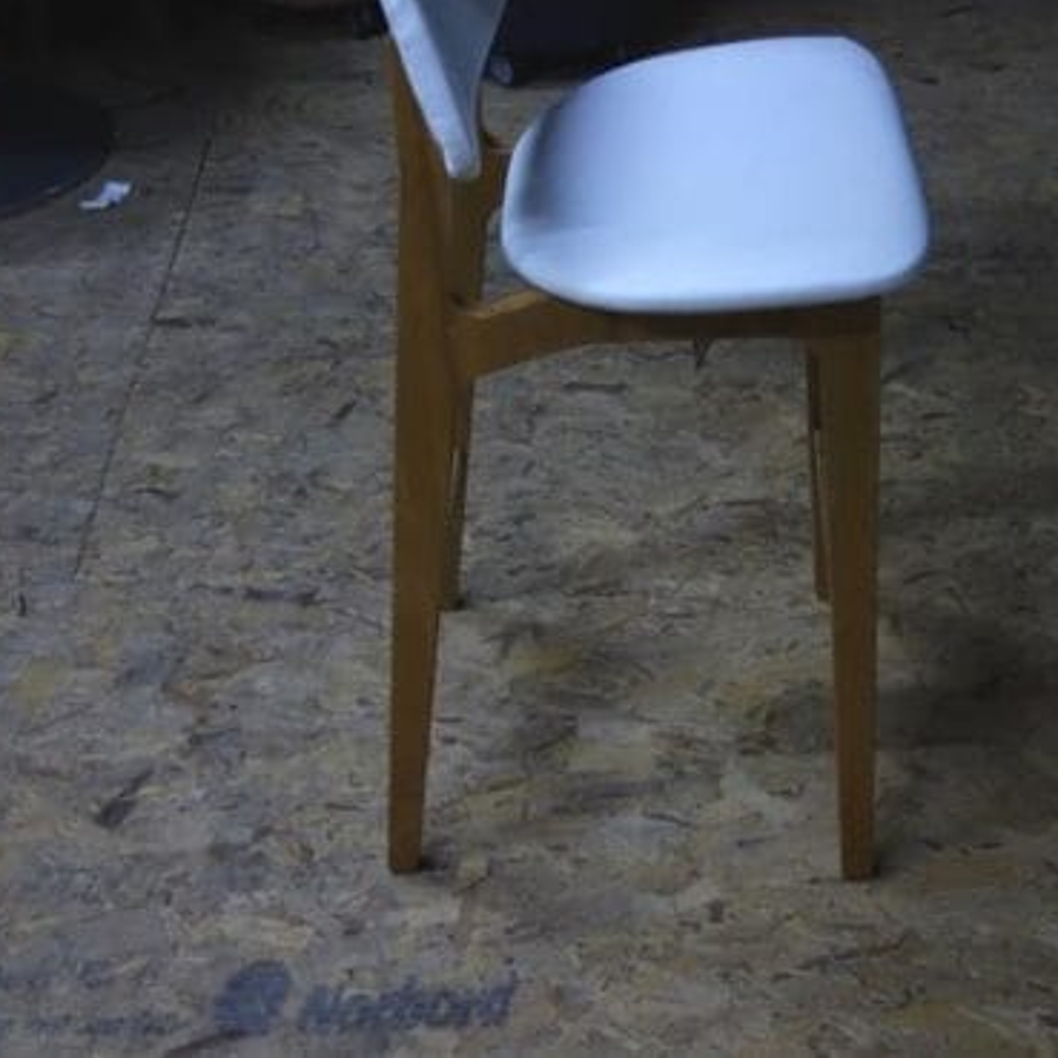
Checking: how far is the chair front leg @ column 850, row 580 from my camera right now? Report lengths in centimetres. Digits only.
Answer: 186.6
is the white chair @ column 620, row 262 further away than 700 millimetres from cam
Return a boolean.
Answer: True
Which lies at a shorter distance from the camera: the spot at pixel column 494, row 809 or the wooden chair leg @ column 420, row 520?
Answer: wooden chair leg @ column 420, row 520
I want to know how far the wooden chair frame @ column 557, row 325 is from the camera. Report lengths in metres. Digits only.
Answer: 1.799
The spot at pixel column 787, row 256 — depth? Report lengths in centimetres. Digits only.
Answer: 174.1
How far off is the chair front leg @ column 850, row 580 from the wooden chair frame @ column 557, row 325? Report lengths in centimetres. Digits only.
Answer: 36.5
